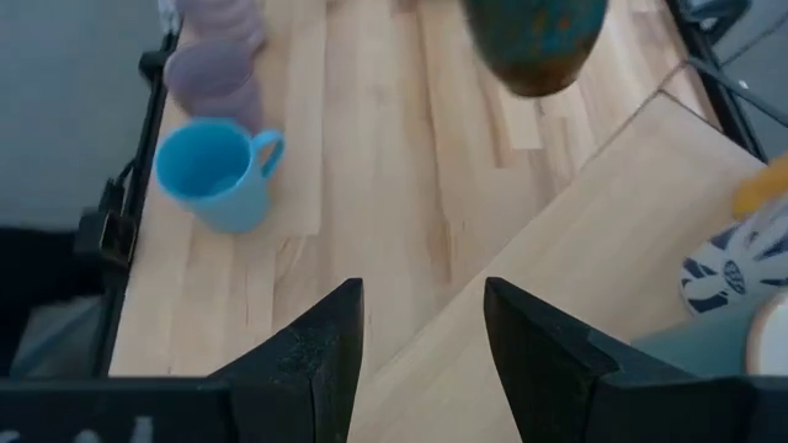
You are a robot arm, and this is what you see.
For alignment with the handle, would you move the gripper left or right? Return JSON.
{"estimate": "left"}
How much lateral travel brings the tool tip in line with the purple mug near 209,68 in inches? Return JSON. Count right as positive.
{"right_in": -8.0}
Depth of the purple mug near 209,68 from the viewer in inches? Return JSON.
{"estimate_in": 16.6}
